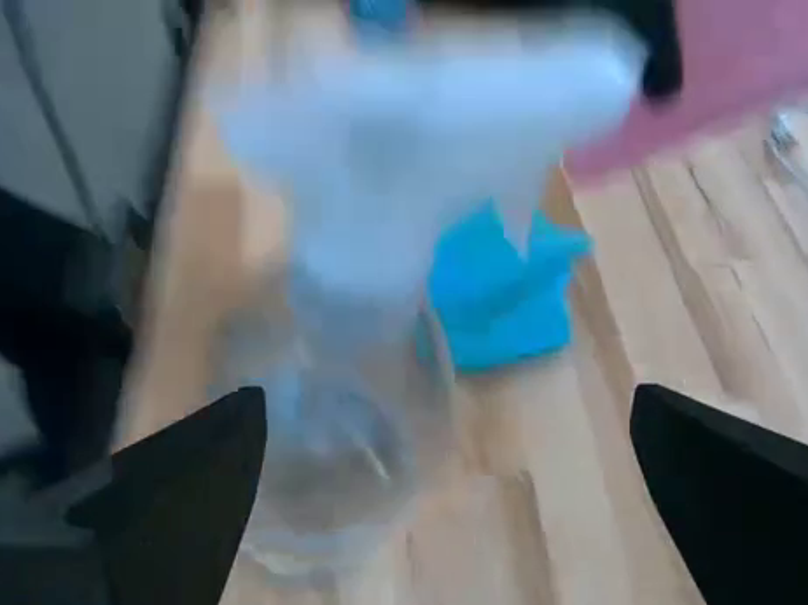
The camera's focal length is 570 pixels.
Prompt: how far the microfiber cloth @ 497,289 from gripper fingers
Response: approx. 29.1 cm

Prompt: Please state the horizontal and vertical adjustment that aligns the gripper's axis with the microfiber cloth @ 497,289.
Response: right 5.2 cm, down 6.4 cm

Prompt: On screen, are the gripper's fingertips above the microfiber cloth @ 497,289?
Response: no

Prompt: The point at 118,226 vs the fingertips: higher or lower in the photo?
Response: higher

